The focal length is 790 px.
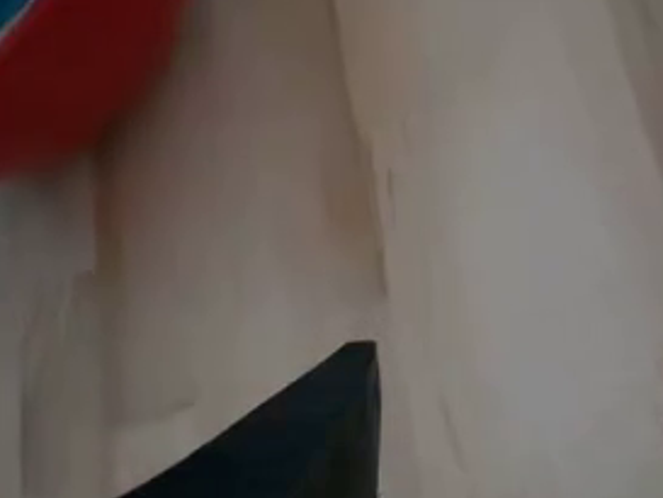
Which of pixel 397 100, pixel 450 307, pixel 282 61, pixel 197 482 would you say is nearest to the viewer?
pixel 197 482

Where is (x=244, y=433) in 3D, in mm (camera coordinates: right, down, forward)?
(-8, 18, 78)

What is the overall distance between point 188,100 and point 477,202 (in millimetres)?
164

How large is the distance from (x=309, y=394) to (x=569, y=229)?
8.49 inches

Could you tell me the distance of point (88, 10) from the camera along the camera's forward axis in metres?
0.30

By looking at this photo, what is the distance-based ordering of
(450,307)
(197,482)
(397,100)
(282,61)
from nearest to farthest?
(197,482) → (450,307) → (397,100) → (282,61)

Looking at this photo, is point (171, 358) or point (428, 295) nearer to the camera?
point (428, 295)

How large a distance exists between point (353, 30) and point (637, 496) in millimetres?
231

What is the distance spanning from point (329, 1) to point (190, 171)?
103 millimetres

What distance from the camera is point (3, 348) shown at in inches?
15.90

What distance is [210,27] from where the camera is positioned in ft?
1.32

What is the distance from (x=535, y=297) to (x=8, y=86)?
204 mm

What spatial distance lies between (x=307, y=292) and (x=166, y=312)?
0.234 ft

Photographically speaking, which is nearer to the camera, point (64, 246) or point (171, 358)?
point (171, 358)

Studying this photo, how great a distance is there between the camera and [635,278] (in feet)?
0.87

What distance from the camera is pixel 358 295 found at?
31.8 centimetres

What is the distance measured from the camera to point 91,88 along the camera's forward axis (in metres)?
0.33

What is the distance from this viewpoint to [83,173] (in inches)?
16.28

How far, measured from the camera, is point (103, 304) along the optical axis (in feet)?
1.25

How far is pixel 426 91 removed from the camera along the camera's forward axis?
330 millimetres

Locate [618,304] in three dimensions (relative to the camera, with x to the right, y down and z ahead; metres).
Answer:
(0.101, 0.020, 0.266)

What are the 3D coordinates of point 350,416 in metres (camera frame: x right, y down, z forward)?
(0.002, 0.018, 0.086)
